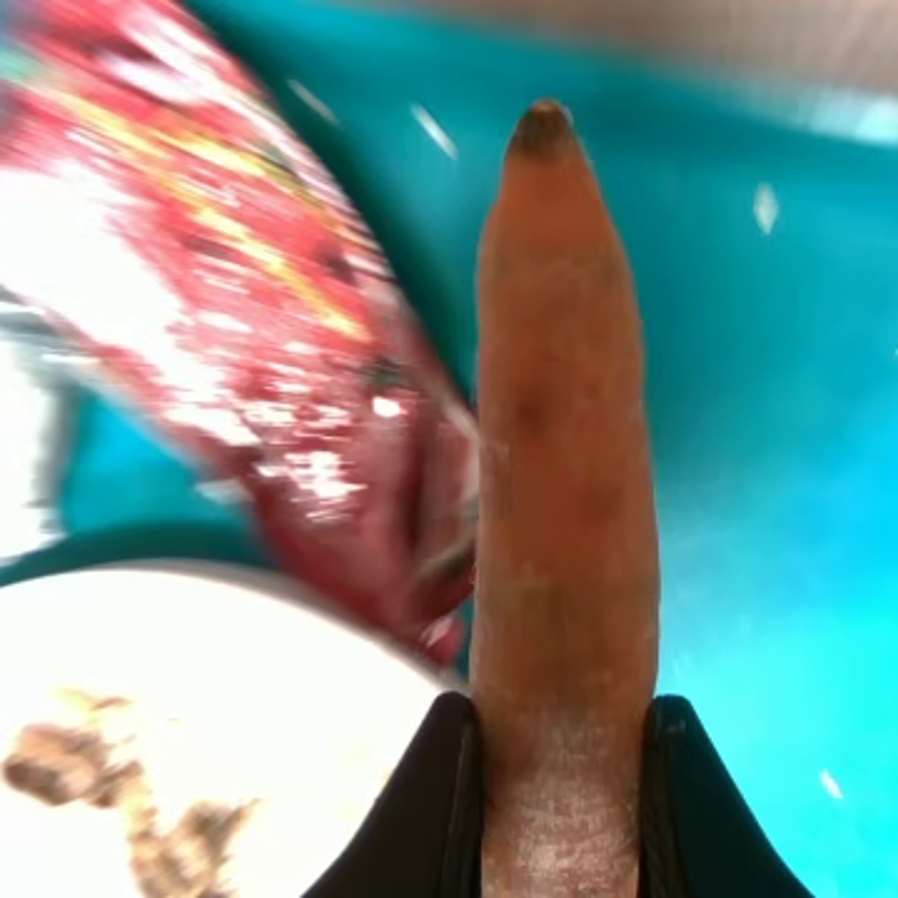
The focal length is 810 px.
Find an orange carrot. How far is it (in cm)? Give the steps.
Pixel: (567, 582)
Edges: (482, 498), (652, 498)
Apparent span = 652 − 482 = 170 px
Real span ≈ 1.7 cm
Depth = focal length × real span ÷ apparent span = 810 × 1.7 ÷ 170 = 8.1 cm
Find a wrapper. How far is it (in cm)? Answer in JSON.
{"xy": [155, 215], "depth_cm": 14.6}
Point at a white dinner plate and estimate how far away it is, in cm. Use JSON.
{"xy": [295, 699], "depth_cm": 20.2}
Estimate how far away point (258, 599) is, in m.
0.19
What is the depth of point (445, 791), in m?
0.07
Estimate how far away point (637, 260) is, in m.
0.16
